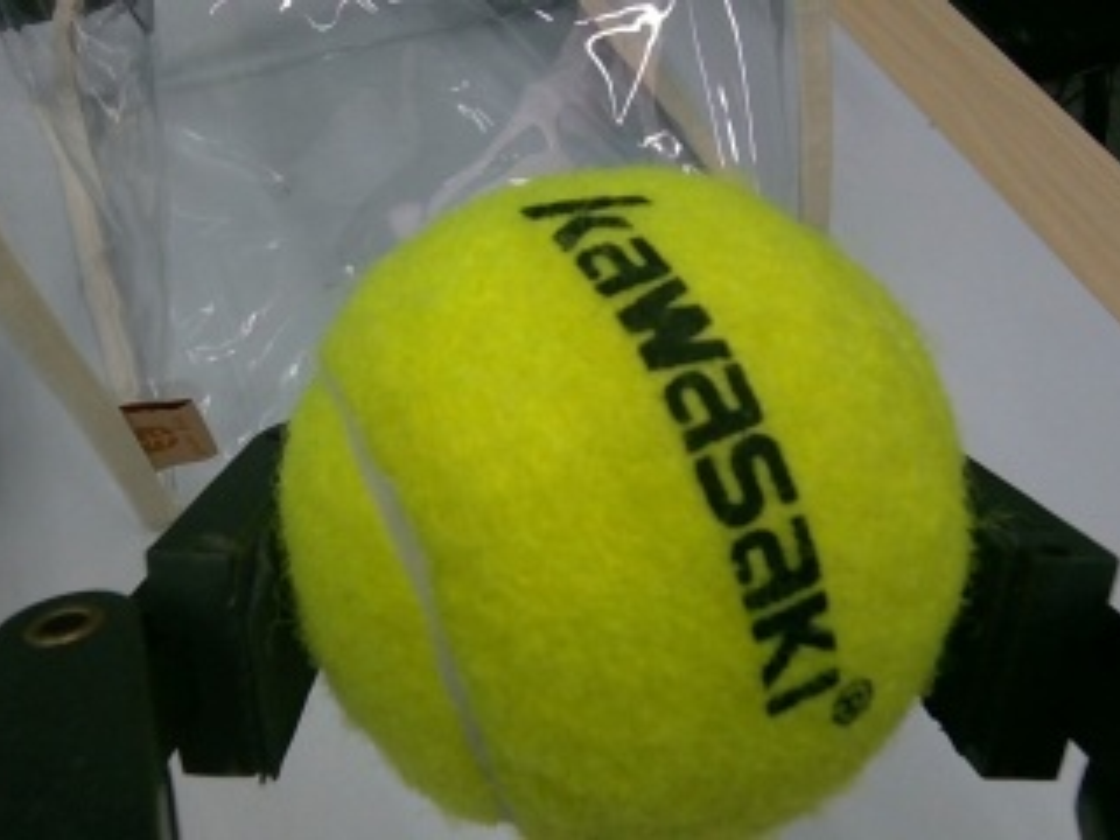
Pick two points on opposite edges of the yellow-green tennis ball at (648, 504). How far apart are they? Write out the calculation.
Real size ≈ 5.9 cm
Endpoints: (281, 504), (967, 504)
Size in the image = 967 − 281 = 686 px
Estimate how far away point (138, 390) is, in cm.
26.2
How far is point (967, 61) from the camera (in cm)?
39.8
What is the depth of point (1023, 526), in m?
0.07
